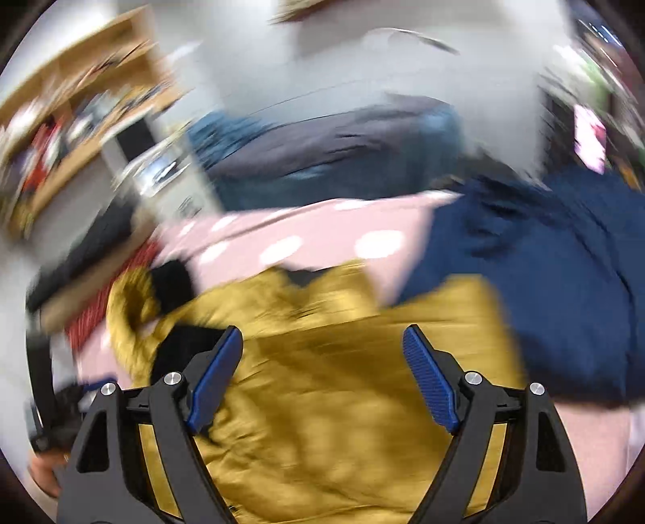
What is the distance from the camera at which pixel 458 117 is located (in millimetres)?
1112

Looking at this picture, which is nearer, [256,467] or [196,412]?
[196,412]

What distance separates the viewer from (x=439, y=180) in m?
0.959

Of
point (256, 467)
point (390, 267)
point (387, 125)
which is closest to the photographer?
point (256, 467)

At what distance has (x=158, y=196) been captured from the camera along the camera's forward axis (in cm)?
109.7

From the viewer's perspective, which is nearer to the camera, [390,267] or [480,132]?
[390,267]

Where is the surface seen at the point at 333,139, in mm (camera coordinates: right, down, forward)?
(47, -500, 936)

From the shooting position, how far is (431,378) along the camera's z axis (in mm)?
82

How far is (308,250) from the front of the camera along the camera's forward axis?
0.451m

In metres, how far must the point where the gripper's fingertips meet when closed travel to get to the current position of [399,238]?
0.298

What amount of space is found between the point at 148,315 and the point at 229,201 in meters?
1.593

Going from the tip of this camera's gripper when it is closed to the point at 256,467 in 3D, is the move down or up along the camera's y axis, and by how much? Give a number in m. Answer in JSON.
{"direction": "down", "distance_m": 0.160}

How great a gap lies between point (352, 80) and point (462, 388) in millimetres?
1781

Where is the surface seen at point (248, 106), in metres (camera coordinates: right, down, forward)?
(-0.718, -1.505, 1.992)

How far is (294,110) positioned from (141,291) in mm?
1914

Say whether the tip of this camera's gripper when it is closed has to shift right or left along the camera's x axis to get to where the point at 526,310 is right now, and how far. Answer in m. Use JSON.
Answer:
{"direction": "right", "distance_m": 0.196}

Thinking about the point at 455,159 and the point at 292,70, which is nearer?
the point at 455,159

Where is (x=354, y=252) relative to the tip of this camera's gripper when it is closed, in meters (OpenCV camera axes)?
(0.051, -0.050, 0.273)

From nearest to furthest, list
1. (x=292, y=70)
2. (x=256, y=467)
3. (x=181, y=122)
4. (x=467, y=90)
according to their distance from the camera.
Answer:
(x=256, y=467), (x=467, y=90), (x=292, y=70), (x=181, y=122)

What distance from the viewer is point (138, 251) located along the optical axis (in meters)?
0.647

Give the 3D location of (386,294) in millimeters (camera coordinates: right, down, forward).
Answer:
(83, 44, 313)

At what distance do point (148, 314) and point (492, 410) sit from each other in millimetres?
468

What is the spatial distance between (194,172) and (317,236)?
3.806 ft

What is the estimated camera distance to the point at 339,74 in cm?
133.9

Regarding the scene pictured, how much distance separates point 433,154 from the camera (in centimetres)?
86.8

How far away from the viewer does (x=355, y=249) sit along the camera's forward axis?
1.338 feet

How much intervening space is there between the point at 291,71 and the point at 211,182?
1.089 metres
